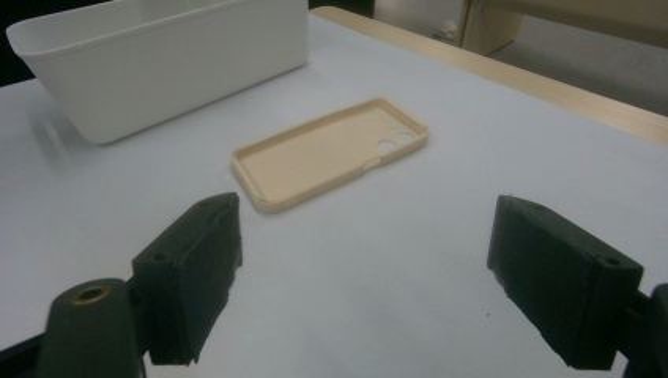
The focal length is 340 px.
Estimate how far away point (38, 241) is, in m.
0.250
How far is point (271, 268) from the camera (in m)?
0.227
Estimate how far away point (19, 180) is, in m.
0.298
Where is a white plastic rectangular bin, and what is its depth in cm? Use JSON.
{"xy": [156, 54], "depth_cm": 31.0}
